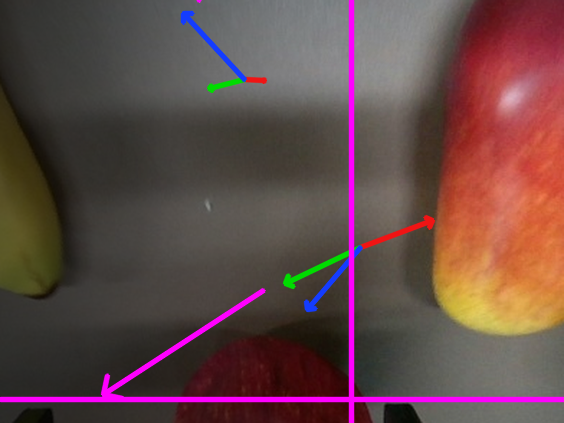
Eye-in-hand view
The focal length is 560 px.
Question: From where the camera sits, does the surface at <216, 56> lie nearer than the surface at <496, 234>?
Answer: Nope

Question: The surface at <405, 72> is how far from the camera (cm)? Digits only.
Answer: 18.1

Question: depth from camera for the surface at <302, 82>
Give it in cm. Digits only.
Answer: 18.1

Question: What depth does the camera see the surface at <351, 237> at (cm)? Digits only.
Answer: 19.8

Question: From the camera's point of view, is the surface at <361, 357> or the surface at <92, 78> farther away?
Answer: surface at <361, 357>

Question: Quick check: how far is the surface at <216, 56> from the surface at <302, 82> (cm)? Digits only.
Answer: 2.9

